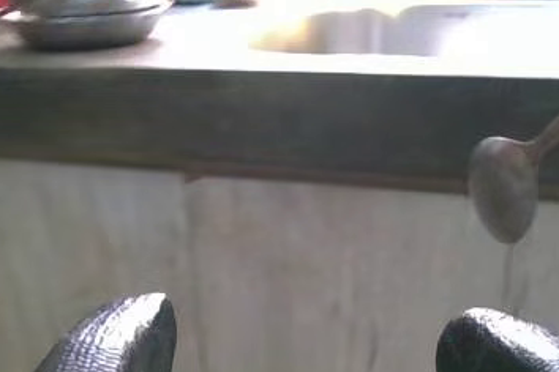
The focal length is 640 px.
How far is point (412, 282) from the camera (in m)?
0.538
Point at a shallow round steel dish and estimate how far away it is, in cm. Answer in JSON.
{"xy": [111, 30], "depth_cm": 59.2}
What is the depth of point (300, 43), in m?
0.838
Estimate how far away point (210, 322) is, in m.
0.631
